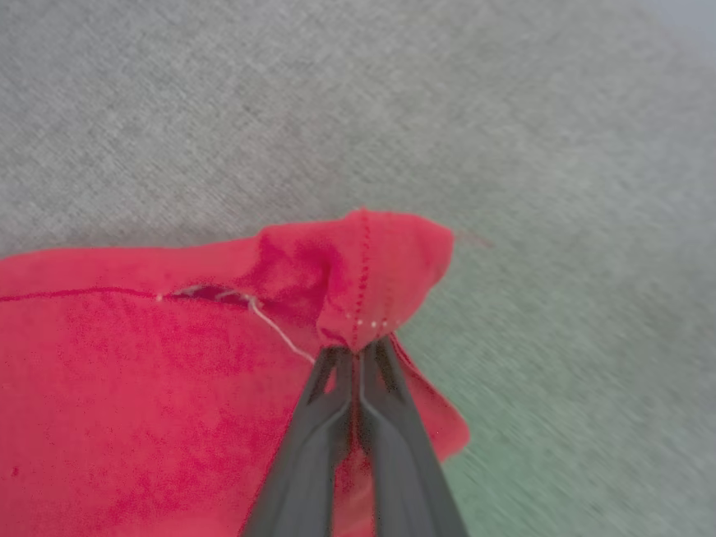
Determine whether the point at [230, 248] is positioned farther from the camera than the point at [696, 265].
=> nope
So which is further, the point at [6, 442] or the point at [683, 406]?
=> the point at [683, 406]
What distance separates the point at [682, 439] from the camera? No need to be exact.
=> 13 cm
How far off is the point at [644, 85] from whoever took this picture? No need to be exact.
=> 13 cm
Distance of the point at [16, 209] from the lens? No need to be exact.
=> 12 cm
